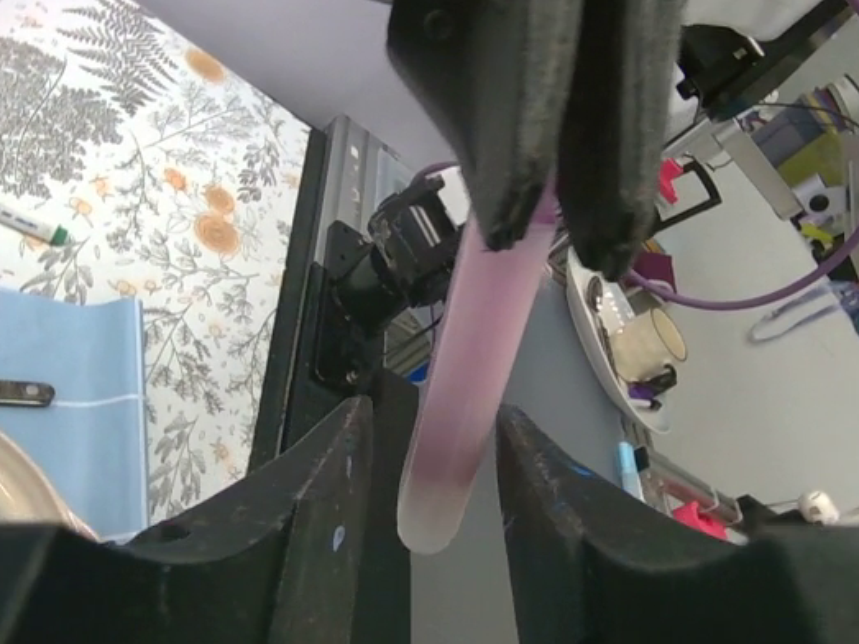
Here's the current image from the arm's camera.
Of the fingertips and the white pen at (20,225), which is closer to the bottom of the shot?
The fingertips are closer to the bottom edge than the white pen at (20,225).
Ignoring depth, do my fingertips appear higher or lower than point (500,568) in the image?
In the image, the fingertips appear higher than point (500,568).
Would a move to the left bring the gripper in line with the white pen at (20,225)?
yes
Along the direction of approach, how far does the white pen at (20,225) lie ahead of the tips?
Estimated 23 centimetres.
